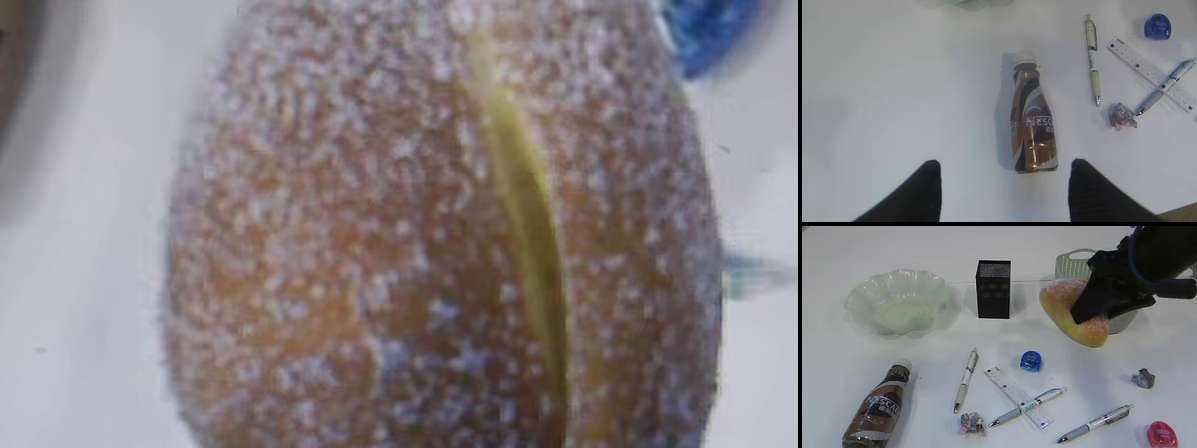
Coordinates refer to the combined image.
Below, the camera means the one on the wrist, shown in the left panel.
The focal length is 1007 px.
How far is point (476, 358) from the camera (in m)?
0.083
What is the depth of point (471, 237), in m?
0.084
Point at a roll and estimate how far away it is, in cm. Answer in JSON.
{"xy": [443, 286], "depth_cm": 8.3}
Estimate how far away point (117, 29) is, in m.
0.373
